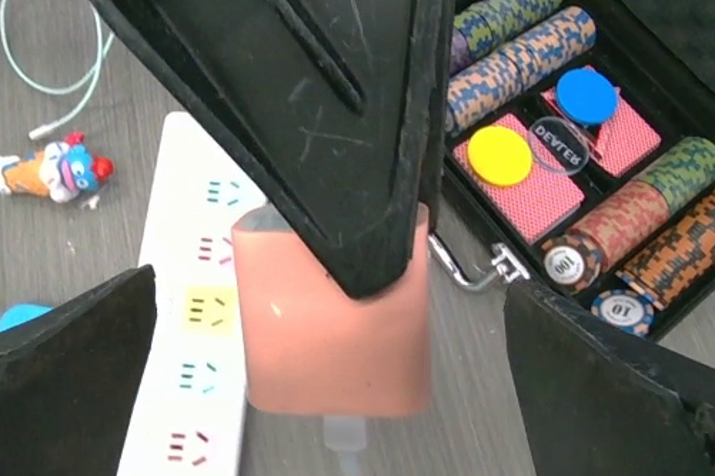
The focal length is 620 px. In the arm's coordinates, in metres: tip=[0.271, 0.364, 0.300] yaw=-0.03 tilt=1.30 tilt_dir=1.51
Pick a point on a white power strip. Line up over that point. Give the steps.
White power strip: pixel (179, 466)
Spot straight below the gripper: (327, 289)
Error right in the picture ~ -0.062 m
Error up in the picture ~ -0.032 m
Picture right, in the arm's axes = (cos(yaw), sin(yaw)) = (cos(-0.03), sin(-0.03)) = (1.000, -0.030)
Picture up, in the arm's axes = (-sin(yaw), cos(yaw)) = (0.030, 1.000)
Move = error right * picture right + error up * picture up = -0.062 * (1.000, -0.030) + (-0.032) * (0.030, 1.000) = (-0.063, -0.030) m
Goal = tip + move = (0.271, 0.364) + (-0.063, -0.030) = (0.208, 0.334) m
Distance to move = sqrt((-0.063)**2 + (-0.030)**2) = 0.070 m
Lined up before the move (within 0.02 m)? 0.070 >= 0.02, so no
